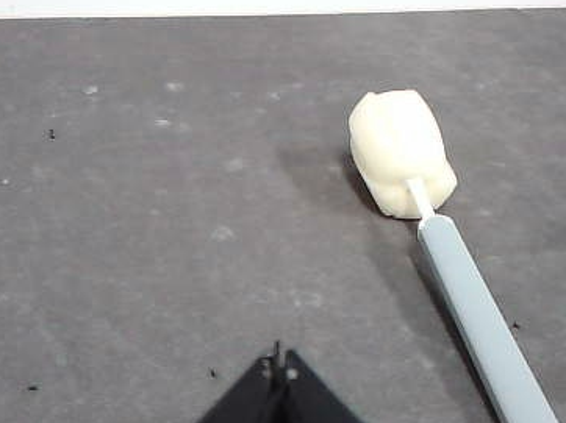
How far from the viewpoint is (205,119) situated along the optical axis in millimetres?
529

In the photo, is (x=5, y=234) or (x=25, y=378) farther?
(x=5, y=234)

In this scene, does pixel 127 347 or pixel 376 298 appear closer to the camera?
pixel 127 347

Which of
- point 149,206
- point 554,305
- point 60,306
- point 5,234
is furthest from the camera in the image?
point 149,206

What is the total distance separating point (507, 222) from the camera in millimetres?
424

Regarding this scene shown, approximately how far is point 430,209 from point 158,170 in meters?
0.175

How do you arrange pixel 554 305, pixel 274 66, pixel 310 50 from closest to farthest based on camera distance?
pixel 554 305
pixel 274 66
pixel 310 50

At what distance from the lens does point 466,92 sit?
605 mm

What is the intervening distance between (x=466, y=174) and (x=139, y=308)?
0.250 metres

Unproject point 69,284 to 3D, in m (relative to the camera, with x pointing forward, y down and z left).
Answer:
(0.346, 0.036, 0.104)

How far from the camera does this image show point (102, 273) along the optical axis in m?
0.355

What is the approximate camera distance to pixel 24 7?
0.699 m

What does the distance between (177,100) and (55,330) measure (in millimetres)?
278

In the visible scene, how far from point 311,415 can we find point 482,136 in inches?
18.13

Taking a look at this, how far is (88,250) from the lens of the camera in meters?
0.371

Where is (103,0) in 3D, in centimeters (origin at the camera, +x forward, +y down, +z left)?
(71.5, -21.0, 17.8)

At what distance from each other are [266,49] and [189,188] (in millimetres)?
275

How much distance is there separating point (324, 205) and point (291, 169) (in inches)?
1.96

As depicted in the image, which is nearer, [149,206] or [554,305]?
[554,305]

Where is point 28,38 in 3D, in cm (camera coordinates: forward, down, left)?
(65.9, -16.0, 23.4)

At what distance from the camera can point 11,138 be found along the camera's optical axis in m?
0.481

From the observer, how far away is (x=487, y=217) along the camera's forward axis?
1.405ft

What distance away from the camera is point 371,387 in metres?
0.295
